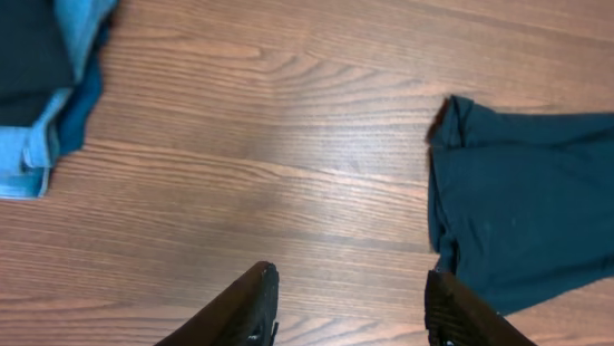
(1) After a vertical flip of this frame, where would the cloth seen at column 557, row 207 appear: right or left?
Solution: right
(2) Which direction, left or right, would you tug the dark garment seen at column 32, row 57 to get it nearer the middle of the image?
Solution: right
